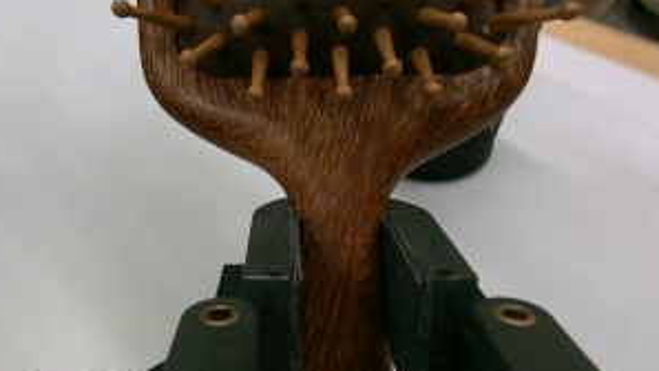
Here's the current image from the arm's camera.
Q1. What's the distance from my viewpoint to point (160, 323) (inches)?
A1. Estimated at 8.0 inches.

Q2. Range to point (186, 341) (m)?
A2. 0.059 metres, roughly.

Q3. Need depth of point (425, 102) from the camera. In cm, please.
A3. 8.5 centimetres from the camera.

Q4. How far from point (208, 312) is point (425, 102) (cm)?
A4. The distance is about 5.0 centimetres.

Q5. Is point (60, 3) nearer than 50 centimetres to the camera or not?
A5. yes

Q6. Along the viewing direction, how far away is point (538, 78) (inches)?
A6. Estimated at 14.0 inches.

